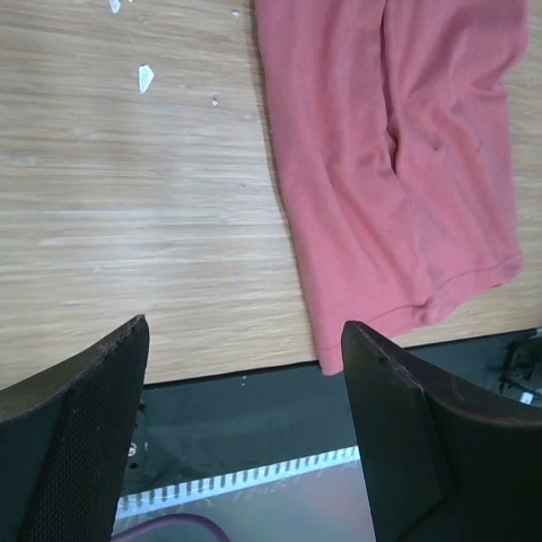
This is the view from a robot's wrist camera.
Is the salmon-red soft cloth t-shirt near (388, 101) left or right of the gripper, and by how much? The horizontal offset in the image from the tool tip to the salmon-red soft cloth t-shirt near (388, 101) is 10.7 centimeters right.
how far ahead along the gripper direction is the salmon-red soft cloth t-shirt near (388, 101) To be level with the salmon-red soft cloth t-shirt near (388, 101), the gripper must still advance 24.0 centimeters.
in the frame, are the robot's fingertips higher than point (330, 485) Yes.
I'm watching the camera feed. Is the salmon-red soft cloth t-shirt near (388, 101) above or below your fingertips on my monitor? The salmon-red soft cloth t-shirt near (388, 101) appears above the fingertips in the shot.
